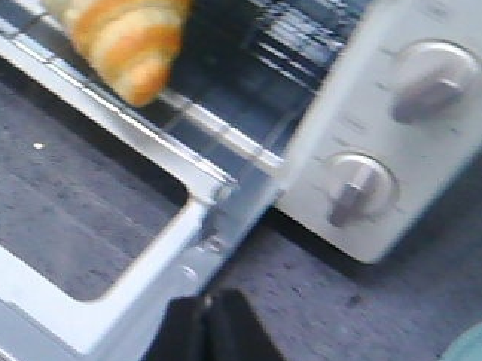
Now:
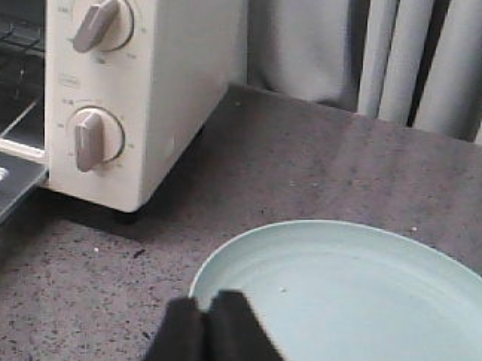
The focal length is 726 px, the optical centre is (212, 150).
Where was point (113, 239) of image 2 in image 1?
[326, 273]
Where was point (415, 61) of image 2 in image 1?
out of view
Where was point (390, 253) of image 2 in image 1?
out of view
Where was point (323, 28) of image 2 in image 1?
out of view
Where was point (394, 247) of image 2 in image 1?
out of view
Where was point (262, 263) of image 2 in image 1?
out of view
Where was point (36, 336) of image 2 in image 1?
out of view
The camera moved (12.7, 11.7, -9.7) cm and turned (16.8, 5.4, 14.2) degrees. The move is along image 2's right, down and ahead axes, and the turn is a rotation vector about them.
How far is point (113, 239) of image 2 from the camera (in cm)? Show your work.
In image 1: (326, 273)
Lens distortion: small
Without the rotation = (326, 273) rotated by (-16.8, -5.4, -14.2) degrees = (321, 478)
Disparity in y = 478 − 239 = 239 px
Pixels from centre = 478 − 150 = 328 px
Depth = (focal length × move down − pixels from centre × move ahead) / disparity = (726 × 11.7 − 328 × (-9.7)) / 239 = (8494.2 − (-3181.6)) / 239 = 11675.8 / 239 = 48.9 cm
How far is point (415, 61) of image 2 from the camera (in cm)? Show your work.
In image 1: out of view, so can't triangulate
Estimated depth ≈ 68.0 cm
